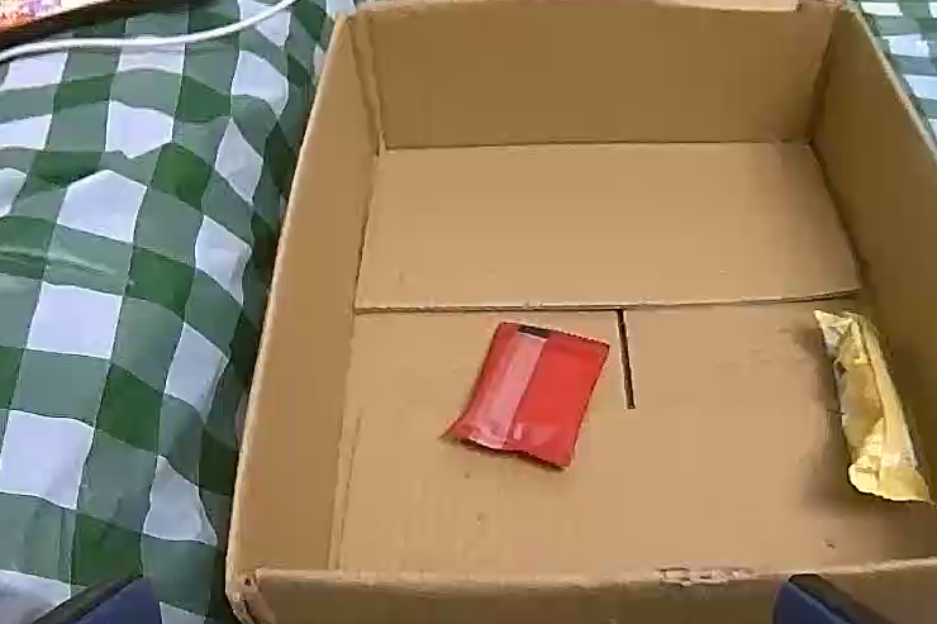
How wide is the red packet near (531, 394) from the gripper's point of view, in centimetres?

approximately 5.4 cm

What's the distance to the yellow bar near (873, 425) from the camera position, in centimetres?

approximately 37.2 cm

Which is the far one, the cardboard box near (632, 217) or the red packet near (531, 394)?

the cardboard box

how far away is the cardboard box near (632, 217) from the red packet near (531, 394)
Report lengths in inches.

approximately 5.5 in

